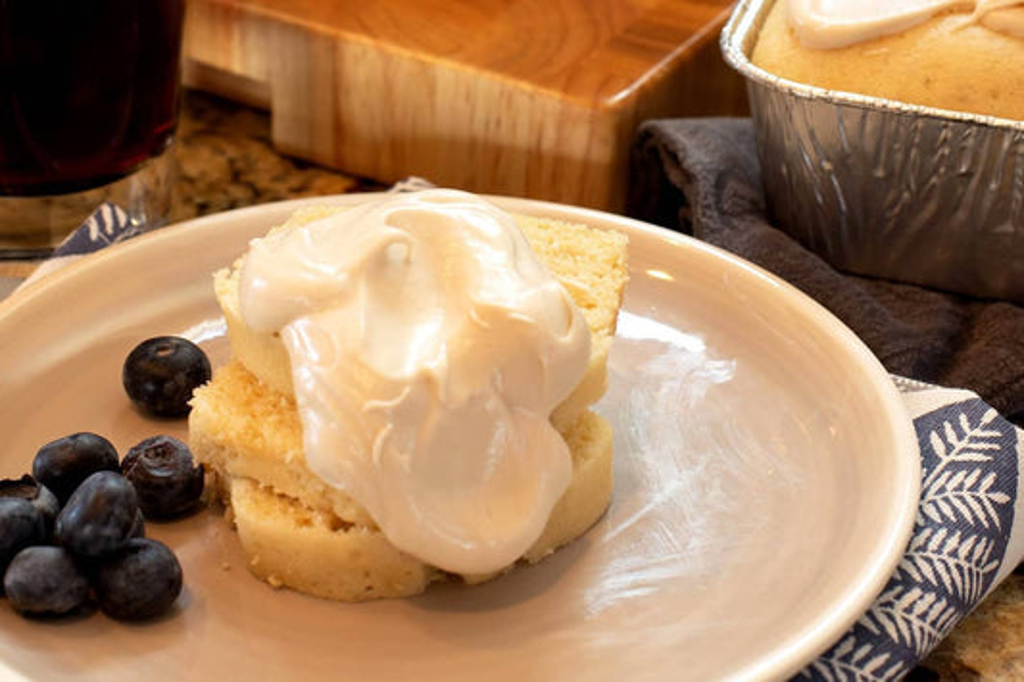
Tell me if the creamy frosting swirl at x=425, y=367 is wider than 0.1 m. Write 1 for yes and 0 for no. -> 0
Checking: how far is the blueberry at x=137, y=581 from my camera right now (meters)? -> 0.359
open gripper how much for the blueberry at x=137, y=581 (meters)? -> 0.015
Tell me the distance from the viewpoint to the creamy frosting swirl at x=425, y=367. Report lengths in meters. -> 0.353
